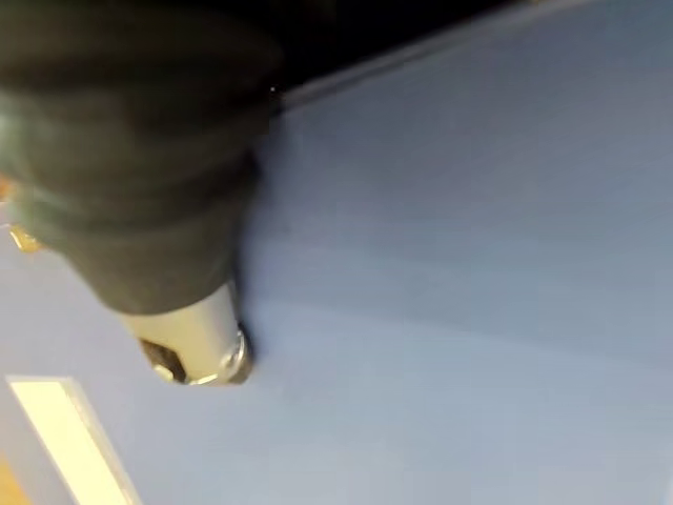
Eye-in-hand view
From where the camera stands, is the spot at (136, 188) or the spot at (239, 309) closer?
The spot at (136, 188).

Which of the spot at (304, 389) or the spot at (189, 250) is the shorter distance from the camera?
The spot at (189, 250).

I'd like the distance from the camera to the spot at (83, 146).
7.5 centimeters.

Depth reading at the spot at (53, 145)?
7.5 centimeters.

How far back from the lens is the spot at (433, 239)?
9.1 centimeters.

